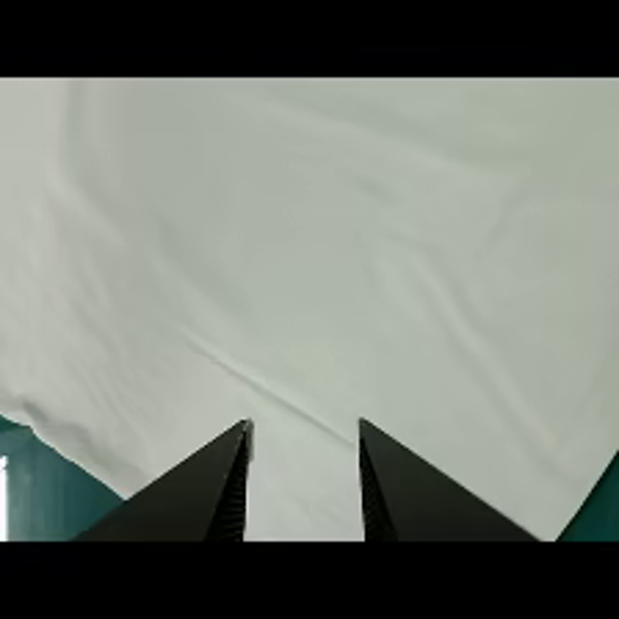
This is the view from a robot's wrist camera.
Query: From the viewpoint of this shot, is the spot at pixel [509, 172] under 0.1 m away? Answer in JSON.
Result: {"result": false}
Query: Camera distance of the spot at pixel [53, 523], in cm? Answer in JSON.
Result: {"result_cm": 47.8}
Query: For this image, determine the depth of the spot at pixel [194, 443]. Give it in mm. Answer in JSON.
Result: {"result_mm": 388}
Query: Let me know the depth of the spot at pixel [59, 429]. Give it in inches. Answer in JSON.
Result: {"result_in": 17.5}
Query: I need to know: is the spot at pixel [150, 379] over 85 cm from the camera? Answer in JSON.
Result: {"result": false}
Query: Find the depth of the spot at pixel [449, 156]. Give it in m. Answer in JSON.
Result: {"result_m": 0.272}
